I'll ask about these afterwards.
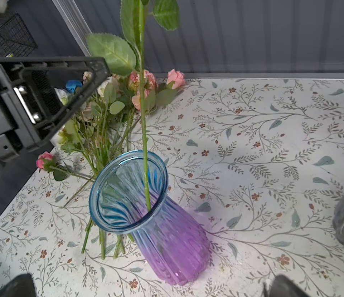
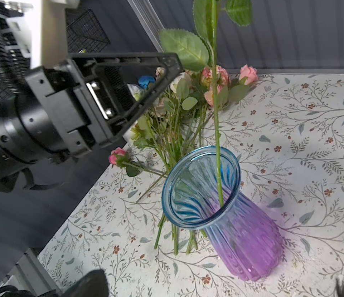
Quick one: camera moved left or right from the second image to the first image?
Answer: Right
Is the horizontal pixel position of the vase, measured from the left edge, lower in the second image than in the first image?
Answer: No
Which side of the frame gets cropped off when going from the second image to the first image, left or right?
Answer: Left
